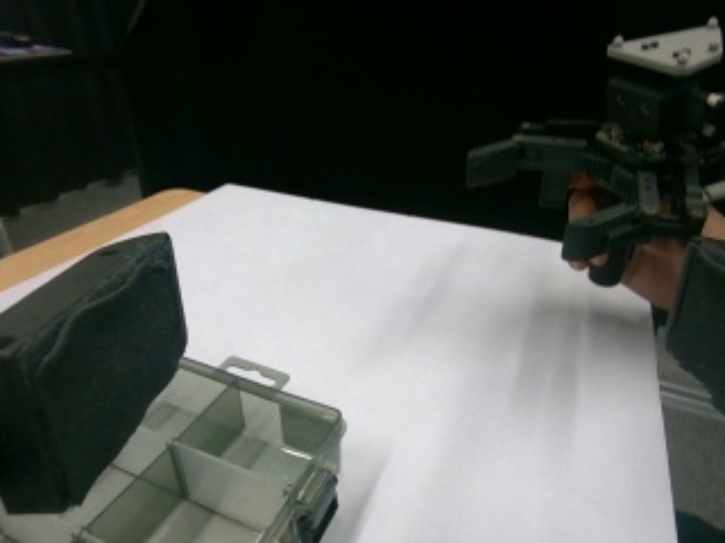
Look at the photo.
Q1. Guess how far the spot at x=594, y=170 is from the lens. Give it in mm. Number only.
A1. 309

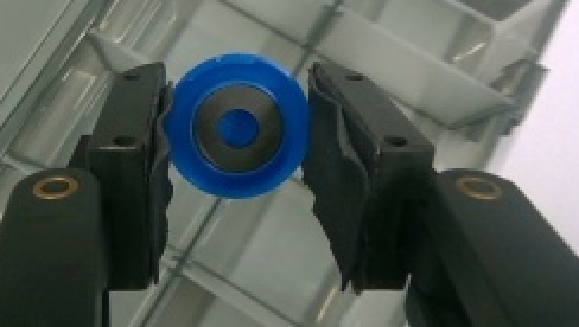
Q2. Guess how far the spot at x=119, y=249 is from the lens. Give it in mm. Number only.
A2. 78

